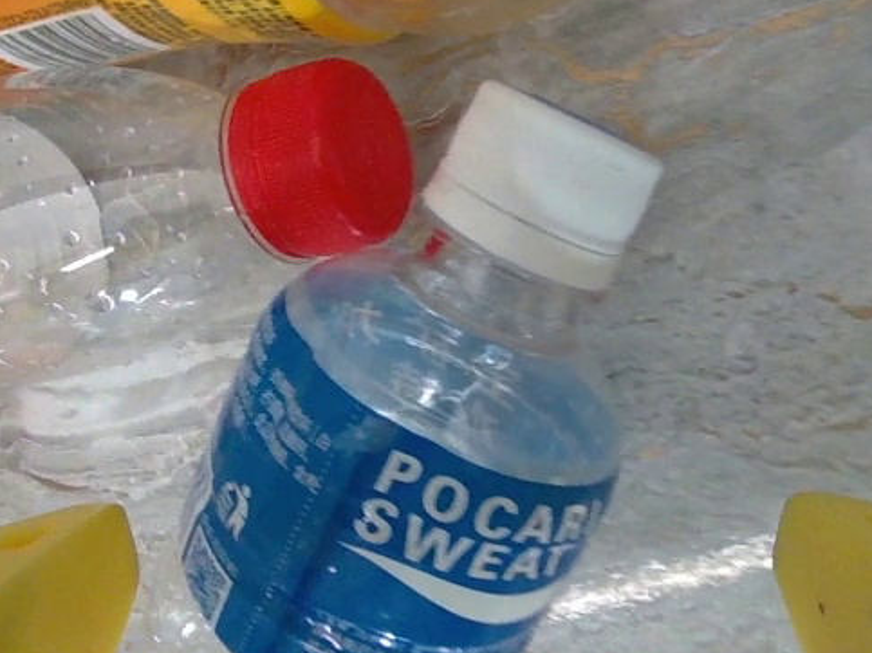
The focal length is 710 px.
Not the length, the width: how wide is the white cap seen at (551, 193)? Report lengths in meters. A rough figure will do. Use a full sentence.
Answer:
The white cap seen at (551, 193) is approximately 0.03 m in width.
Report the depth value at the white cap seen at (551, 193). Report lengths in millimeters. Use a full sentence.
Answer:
The range from the camera to the white cap seen at (551, 193) is 95 mm.
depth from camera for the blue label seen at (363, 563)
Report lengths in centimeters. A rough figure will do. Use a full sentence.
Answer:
The blue label seen at (363, 563) has a depth from the camera of 9 cm.
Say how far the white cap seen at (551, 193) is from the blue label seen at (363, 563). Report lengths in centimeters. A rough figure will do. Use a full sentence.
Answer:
distance from the white cap seen at (551, 193) to the blue label seen at (363, 563) is roughly 6 cm
